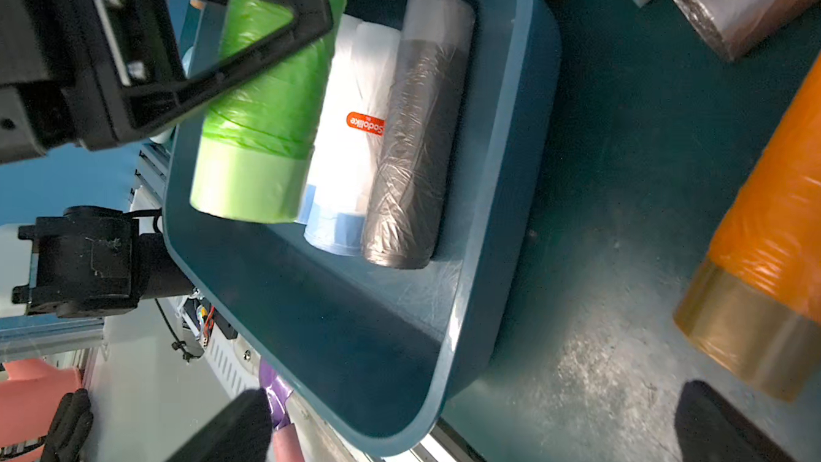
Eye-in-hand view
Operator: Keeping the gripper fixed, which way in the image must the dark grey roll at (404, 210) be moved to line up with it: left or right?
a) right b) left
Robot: a
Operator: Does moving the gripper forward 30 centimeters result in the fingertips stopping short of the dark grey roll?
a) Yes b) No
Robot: b
